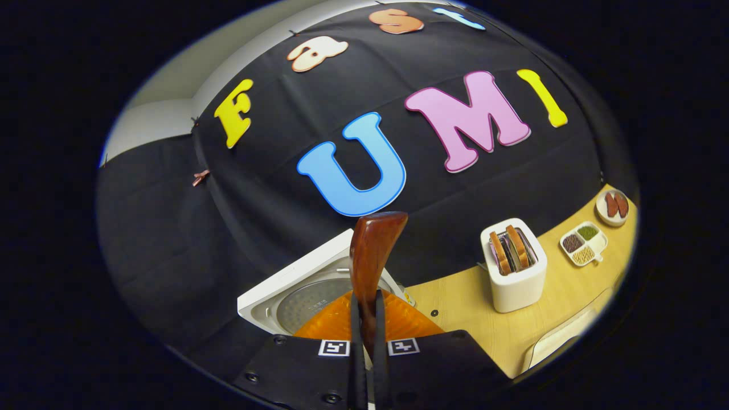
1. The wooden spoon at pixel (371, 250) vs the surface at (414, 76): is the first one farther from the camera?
no
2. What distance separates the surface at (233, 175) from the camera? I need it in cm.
I'd estimate 62.3 cm.
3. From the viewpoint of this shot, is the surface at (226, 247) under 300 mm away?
no
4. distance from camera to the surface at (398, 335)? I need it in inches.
About 2.8 in.
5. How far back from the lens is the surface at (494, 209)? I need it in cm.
Roughly 49.7 cm.
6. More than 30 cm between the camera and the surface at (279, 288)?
no
